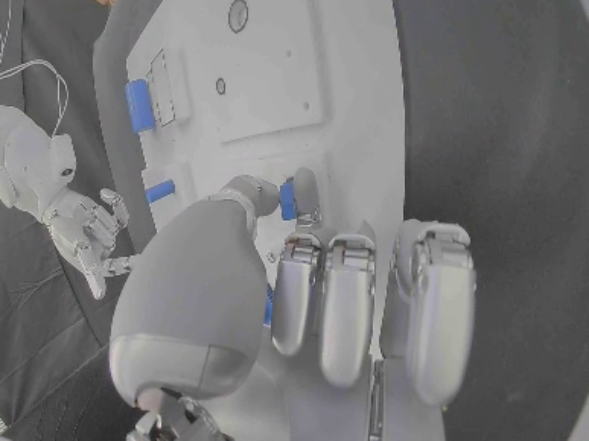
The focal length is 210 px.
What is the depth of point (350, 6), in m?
0.097
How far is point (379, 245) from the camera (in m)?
0.133
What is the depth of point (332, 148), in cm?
13.4
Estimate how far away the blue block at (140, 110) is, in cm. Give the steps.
True size ≈ 5.9 cm
Edges: (135, 81), (144, 129)
Size in the image = sqrt((144 - 135)^2 + (129 - 81)^2) = 49 px
Depth = focal length * true size / size in the image = 210 * 5.9 / 49 = 25.3 cm
